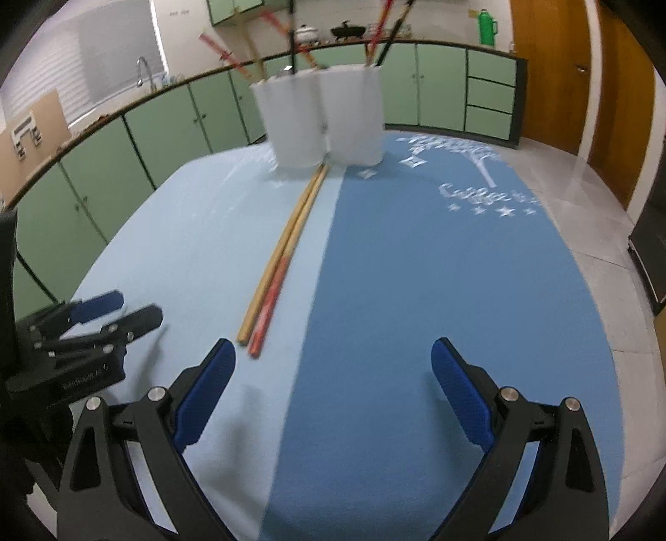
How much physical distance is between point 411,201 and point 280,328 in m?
0.164

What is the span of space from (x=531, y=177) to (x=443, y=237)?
163.8cm

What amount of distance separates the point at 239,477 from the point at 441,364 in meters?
0.118

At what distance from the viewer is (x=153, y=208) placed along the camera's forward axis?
0.323m

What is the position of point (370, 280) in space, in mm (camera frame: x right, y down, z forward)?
(26, 7, 174)

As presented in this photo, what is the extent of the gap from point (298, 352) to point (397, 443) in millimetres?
76

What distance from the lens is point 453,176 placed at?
0.255m

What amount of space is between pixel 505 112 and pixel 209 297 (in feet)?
7.013

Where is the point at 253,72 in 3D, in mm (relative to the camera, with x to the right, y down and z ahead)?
(-673, -1682, 1615)

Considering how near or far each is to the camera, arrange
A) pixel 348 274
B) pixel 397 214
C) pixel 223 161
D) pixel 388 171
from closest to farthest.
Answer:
pixel 348 274 → pixel 397 214 → pixel 388 171 → pixel 223 161

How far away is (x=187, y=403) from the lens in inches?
2.63

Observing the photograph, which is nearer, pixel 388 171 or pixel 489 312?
pixel 489 312

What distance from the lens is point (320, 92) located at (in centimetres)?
22.9

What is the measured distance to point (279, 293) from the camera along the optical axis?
0.176m

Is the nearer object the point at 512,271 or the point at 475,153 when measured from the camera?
the point at 512,271

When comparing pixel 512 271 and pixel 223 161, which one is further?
pixel 223 161

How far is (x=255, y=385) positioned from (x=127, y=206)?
147.8 centimetres

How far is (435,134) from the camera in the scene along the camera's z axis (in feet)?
5.579

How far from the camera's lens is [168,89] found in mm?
995

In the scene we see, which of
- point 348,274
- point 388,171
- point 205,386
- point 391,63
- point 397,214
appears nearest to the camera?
point 205,386

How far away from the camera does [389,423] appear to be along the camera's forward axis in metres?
0.109

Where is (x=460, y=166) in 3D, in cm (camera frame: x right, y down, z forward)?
(15.7, -12.9, 27.1)

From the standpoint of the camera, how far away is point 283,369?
13.8 centimetres
